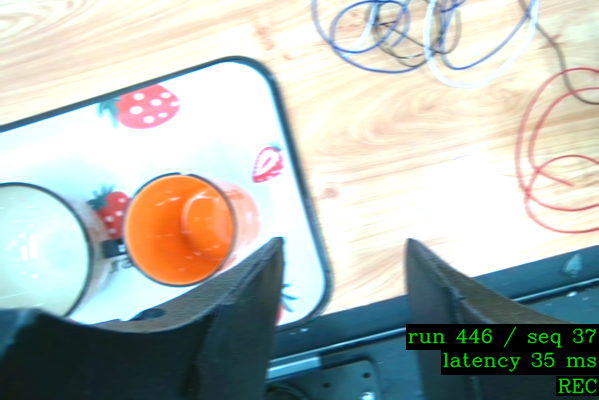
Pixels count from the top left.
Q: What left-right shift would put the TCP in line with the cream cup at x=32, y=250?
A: 30 centimetres to the left.
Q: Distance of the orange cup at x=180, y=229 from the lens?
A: 34 centimetres.
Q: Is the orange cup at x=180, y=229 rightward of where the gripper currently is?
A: No.
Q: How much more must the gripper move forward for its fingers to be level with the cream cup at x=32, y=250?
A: 10 centimetres.
